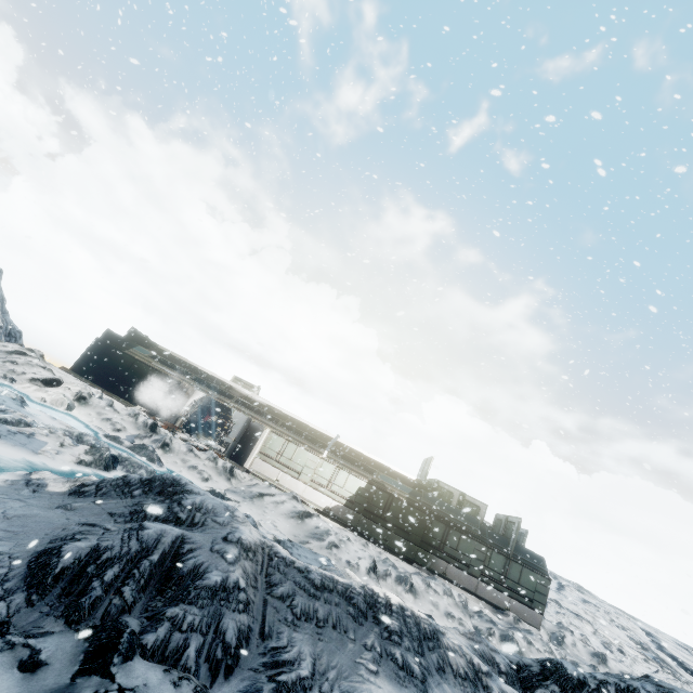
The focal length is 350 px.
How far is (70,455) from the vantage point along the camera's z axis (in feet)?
32.4

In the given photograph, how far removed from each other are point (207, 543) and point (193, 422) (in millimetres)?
28454

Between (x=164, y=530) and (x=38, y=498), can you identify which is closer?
(x=164, y=530)

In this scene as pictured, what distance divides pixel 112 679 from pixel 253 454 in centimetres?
1894

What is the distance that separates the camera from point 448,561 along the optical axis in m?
19.4

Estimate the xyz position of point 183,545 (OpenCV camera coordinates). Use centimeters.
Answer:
(-251, 306, 534)

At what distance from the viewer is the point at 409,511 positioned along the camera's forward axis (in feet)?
66.8

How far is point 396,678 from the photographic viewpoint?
5.09 metres

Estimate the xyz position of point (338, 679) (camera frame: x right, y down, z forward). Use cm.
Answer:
(-11, 440, 457)

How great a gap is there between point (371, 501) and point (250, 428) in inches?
347

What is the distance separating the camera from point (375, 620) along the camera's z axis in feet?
19.2

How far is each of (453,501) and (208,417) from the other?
22408 mm

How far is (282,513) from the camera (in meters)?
16.3

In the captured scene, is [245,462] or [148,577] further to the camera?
[245,462]

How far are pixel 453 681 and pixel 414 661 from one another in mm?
1264

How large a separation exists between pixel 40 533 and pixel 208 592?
2.72 metres

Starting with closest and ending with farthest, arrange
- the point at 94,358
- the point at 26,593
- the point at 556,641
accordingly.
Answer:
the point at 26,593, the point at 556,641, the point at 94,358

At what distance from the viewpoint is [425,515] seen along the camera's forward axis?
66.5ft

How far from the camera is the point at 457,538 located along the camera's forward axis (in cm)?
1986

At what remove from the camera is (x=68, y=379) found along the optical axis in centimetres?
2009

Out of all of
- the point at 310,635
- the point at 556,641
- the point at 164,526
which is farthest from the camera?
the point at 556,641

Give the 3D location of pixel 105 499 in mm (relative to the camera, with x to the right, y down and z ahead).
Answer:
(-4617, 2936, 6641)

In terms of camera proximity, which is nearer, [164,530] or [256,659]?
[256,659]
